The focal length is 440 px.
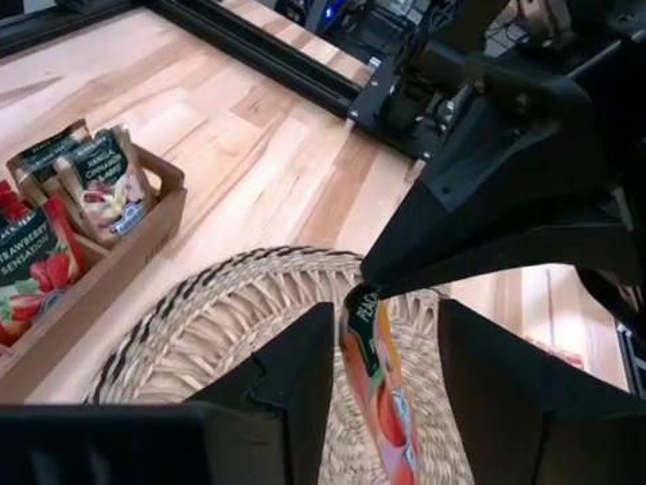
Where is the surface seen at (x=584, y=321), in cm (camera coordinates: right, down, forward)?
(31.1, 9.3, 49.6)

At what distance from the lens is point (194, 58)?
54.1cm

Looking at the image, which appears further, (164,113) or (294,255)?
(164,113)

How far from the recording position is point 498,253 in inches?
5.30

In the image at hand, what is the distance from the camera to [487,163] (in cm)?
12.4

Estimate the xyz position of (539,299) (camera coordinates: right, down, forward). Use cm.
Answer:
(25.2, 6.7, 49.1)

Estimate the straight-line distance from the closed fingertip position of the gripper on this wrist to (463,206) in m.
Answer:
0.042

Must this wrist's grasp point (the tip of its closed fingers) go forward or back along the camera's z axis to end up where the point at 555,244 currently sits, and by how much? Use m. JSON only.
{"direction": "forward", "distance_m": 0.023}

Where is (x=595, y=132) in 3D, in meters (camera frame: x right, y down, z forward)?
(0.072, -0.029, 0.111)

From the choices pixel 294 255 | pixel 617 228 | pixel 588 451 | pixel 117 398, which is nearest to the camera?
pixel 588 451

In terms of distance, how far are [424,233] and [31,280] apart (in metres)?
0.224

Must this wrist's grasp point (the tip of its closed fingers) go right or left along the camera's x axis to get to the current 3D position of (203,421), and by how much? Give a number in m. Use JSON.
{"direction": "left", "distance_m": 0.027}

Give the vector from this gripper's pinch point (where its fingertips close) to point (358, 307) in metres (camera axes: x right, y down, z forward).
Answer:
(-0.006, -0.001, 0.021)

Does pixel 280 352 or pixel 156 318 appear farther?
pixel 156 318

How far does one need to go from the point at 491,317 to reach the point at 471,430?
0.391m

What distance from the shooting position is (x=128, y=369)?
0.937 feet

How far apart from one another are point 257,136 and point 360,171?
124 mm

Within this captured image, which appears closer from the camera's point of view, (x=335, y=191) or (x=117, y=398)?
(x=117, y=398)

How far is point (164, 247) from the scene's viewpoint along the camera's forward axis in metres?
0.356

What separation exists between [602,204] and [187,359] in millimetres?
266

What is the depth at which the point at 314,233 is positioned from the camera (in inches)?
16.80

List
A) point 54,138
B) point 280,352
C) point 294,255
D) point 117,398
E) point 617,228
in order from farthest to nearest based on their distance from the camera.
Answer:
point 294,255 → point 54,138 → point 117,398 → point 617,228 → point 280,352

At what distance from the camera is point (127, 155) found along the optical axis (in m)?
0.314

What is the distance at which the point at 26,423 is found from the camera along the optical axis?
0.120 feet

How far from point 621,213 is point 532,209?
0.027m

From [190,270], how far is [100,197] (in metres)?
0.088

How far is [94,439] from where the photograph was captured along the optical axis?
36 millimetres
